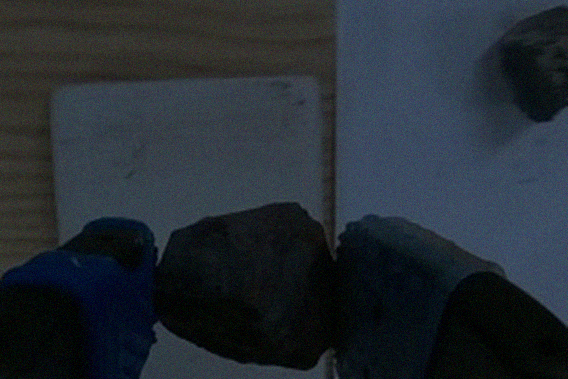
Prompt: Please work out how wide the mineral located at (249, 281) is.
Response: 3.0 centimetres

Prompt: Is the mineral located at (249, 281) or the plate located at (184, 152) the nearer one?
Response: The mineral

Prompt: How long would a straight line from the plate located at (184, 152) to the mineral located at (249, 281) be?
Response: 6.7 centimetres

